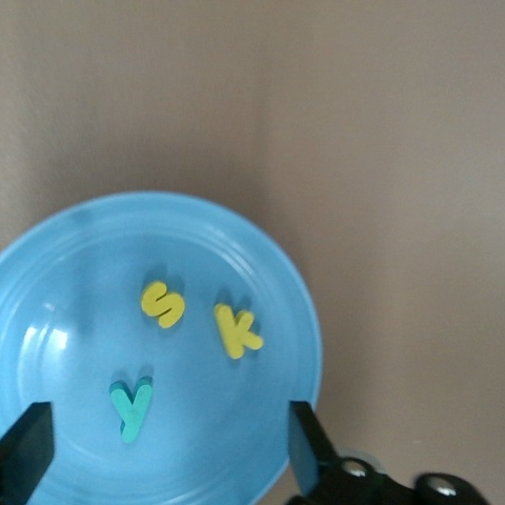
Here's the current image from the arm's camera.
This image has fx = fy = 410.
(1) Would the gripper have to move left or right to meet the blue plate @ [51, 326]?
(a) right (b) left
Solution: (b)
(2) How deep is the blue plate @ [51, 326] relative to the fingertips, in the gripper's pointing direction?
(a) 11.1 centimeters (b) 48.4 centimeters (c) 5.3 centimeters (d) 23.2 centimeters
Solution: (c)
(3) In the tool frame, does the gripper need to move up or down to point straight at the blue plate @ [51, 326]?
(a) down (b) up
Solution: (b)
